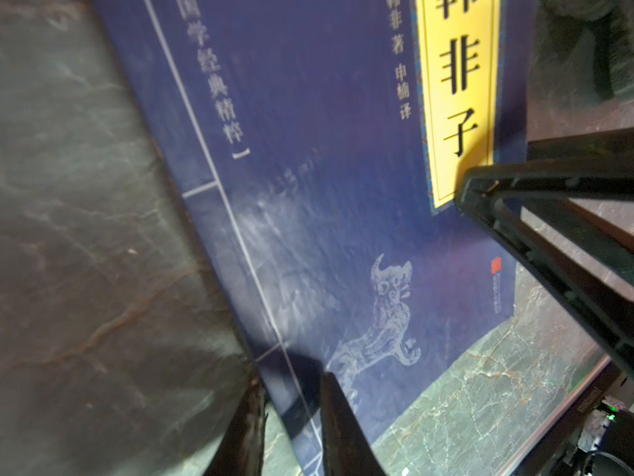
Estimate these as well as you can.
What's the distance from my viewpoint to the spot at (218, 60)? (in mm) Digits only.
60

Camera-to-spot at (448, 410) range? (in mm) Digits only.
162

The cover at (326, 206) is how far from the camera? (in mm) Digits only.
85

